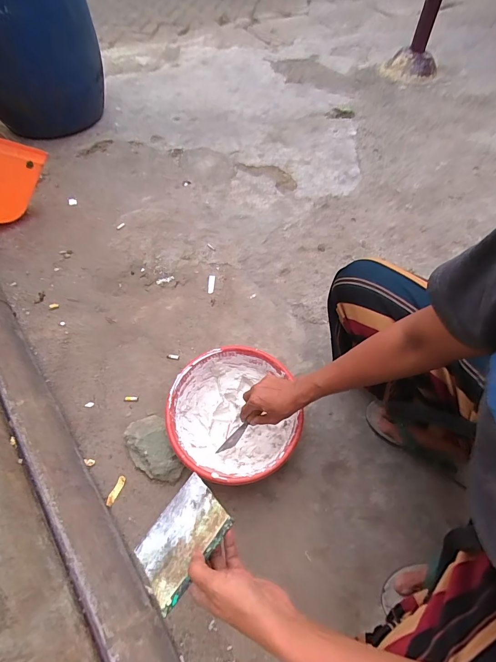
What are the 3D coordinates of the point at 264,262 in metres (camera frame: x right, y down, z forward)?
(0.049, -0.202, 0.958)

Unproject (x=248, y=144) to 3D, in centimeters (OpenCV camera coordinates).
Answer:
(0.3, -74.8, 131.0)

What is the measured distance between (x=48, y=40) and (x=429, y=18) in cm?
176.7

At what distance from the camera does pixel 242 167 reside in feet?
3.981

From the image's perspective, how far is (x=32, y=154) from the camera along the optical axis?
0.903 meters

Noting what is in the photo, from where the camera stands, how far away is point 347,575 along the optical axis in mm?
576

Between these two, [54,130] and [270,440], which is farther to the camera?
[54,130]

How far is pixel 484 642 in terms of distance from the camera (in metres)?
0.318

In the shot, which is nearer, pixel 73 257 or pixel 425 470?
pixel 425 470

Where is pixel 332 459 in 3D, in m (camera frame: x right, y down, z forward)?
(0.175, 0.265, 0.673)

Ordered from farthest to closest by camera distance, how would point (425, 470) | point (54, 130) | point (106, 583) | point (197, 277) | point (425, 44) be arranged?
point (425, 44), point (54, 130), point (197, 277), point (425, 470), point (106, 583)

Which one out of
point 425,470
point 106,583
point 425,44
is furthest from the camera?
point 425,44

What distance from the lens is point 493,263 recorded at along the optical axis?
0.268m

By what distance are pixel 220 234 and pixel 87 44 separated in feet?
2.928

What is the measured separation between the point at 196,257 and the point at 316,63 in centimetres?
152.0

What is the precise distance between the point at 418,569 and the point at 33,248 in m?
1.214

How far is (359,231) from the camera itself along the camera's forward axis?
1.025 metres

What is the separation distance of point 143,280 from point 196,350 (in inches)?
11.20

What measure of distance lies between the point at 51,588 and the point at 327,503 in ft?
1.543

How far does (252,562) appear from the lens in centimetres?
57.6

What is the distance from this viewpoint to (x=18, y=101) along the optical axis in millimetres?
1206

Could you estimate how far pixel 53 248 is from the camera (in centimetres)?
97.6

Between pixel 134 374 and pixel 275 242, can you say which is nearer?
pixel 134 374
